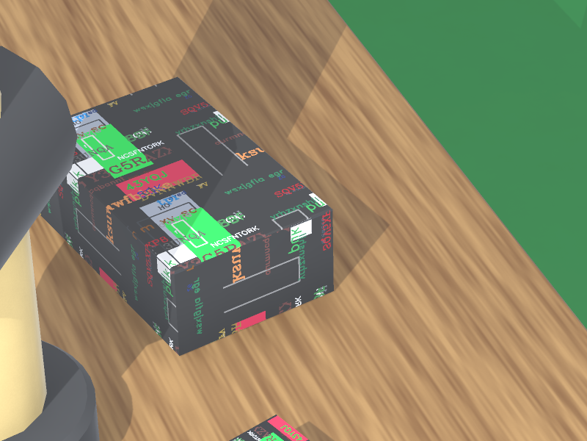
For this photo, is the box located at (190, 217) or the spot at (431, 79) closer to the camera?
The box located at (190, 217)
how much further is the spot at (507, 186) than the spot at (103, 33) from the cam
I need it in m. Round it.
About 1.0 metres
distance camera the spot at (210, 160)
I need it in m. Round it.
About 1.3 metres
Distance of the spot at (287, 273) from camera < 0.8 metres? Answer yes or no.
No
Quick sanity check: the spot at (41, 264) more than 0.7 metres out from the camera? Answer yes or no.
Yes
Tell me how far into the scene the spot at (243, 298) sits, measured from the camera. I need it in m. Round it.
About 1.2 metres
